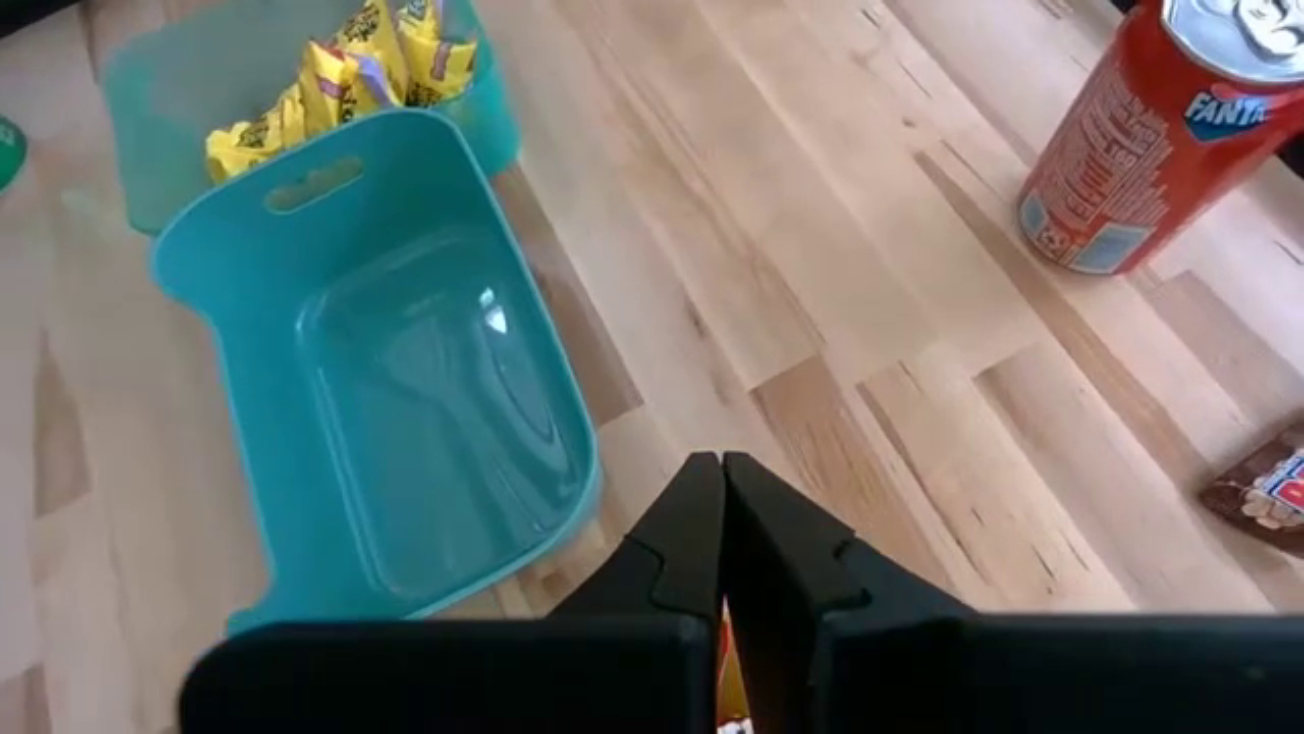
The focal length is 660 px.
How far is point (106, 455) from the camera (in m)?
0.34
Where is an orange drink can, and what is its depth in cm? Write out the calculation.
Position in the image: (1135, 127)
Endpoints: (1106, 49), (1225, 194)
Apparent span = sqrt((1225 - 1106)^2 + (194 - 49)^2) = 188 px
Physical span: about 6.8 cm
Depth = focal length * physical span / apparent span = 660 * 6.8 / 188 = 23.9 cm
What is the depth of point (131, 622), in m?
0.31
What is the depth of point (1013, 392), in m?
0.29
